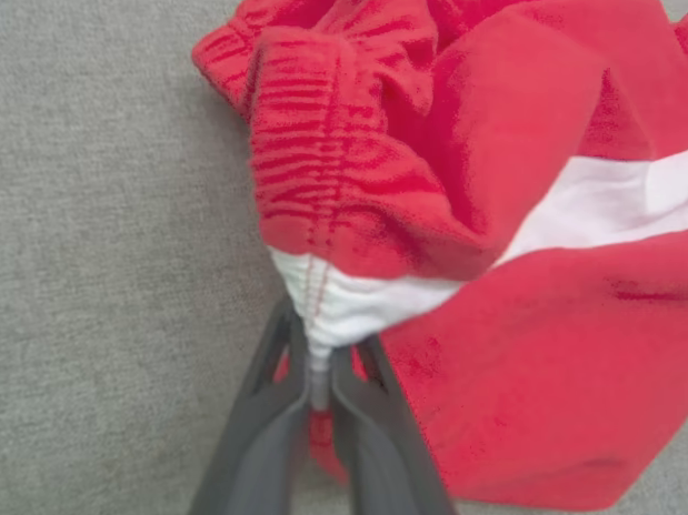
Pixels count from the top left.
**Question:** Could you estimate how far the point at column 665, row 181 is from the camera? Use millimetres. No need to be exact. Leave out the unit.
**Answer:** 197

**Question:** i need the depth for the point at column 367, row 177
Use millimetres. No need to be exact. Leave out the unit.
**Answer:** 93

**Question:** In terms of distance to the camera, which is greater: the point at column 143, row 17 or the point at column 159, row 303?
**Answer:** point at column 143, row 17

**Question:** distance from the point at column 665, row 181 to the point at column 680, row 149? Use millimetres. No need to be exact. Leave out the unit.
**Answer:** 19

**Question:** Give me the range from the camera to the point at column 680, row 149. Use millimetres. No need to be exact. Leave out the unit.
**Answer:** 206

